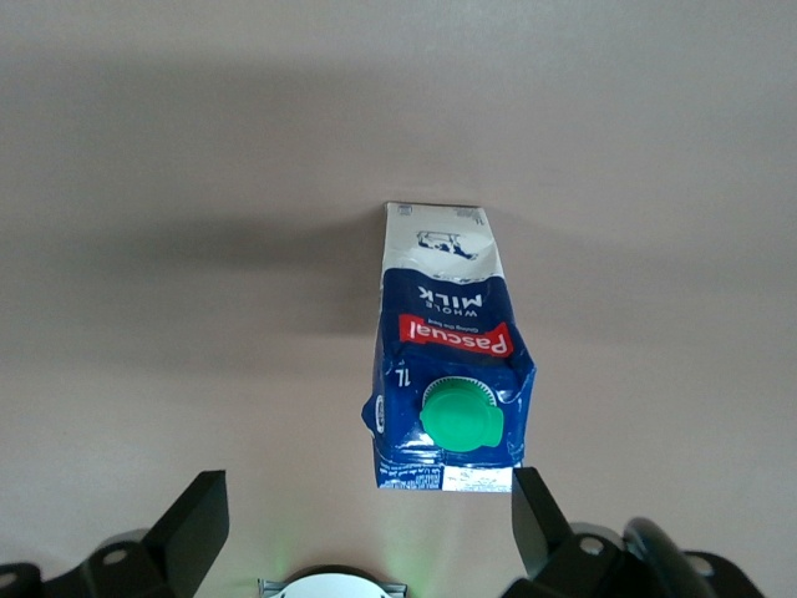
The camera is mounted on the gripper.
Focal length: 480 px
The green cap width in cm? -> 3.3
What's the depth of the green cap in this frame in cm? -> 19.9
